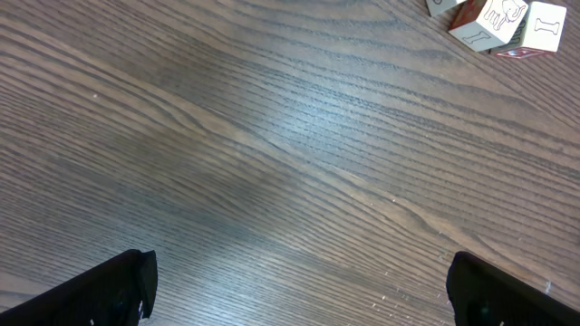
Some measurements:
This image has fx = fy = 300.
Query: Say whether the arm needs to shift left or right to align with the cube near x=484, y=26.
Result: right
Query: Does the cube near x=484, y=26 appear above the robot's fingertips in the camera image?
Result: yes
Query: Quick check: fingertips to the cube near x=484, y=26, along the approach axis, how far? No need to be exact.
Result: 0.15 m
